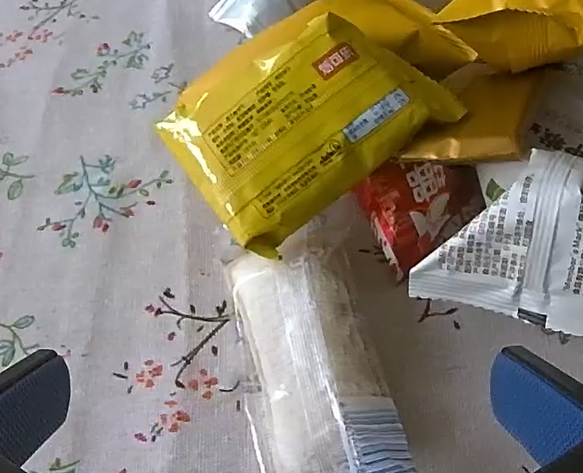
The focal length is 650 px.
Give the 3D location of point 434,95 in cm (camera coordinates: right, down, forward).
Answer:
(4.7, -4.6, 20.6)

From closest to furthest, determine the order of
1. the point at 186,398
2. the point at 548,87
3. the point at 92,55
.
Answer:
the point at 186,398, the point at 548,87, the point at 92,55

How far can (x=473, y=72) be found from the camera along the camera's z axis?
0.233 meters

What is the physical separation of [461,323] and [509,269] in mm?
37

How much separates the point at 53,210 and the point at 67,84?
0.244 feet

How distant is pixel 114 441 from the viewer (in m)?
0.202

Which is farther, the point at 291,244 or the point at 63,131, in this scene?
the point at 63,131

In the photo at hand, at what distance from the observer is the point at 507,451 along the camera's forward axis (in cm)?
19.0

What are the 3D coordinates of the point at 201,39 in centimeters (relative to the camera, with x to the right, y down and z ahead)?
(-4.3, -9.5, 30.1)

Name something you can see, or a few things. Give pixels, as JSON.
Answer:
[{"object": "clear rice-cracker packet", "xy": [324, 381]}]

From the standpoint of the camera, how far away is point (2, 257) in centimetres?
24.5

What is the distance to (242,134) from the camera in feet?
0.665

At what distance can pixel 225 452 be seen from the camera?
0.199m

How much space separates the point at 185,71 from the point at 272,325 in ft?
0.466

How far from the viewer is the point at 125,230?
247mm

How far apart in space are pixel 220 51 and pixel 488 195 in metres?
0.157

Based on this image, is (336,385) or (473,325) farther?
(473,325)

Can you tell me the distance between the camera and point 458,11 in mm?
206
